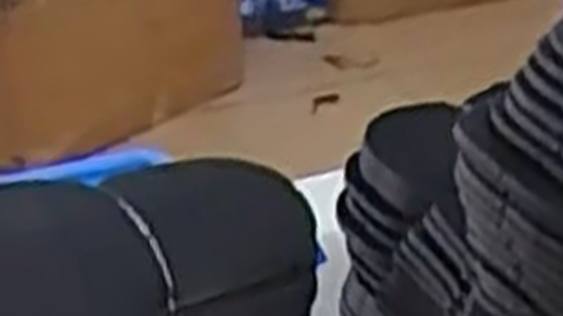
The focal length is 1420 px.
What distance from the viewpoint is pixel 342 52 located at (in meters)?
2.946

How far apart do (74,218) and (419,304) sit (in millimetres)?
134

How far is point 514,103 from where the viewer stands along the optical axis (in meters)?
0.455

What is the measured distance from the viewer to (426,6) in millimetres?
2937

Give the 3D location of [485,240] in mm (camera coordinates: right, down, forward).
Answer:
(66, 27, 458)

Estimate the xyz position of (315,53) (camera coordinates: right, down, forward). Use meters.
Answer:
(0.070, -0.215, 2.944)

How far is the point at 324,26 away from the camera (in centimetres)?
295.1

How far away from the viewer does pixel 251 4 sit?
9.350 ft

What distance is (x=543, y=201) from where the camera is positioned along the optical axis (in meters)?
0.432

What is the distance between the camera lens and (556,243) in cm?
43.5

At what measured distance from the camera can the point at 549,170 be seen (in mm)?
432

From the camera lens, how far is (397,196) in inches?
23.81

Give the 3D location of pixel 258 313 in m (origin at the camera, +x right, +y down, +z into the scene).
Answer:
(-0.009, 0.058, 0.529)

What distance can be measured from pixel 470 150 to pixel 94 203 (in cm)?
15.2
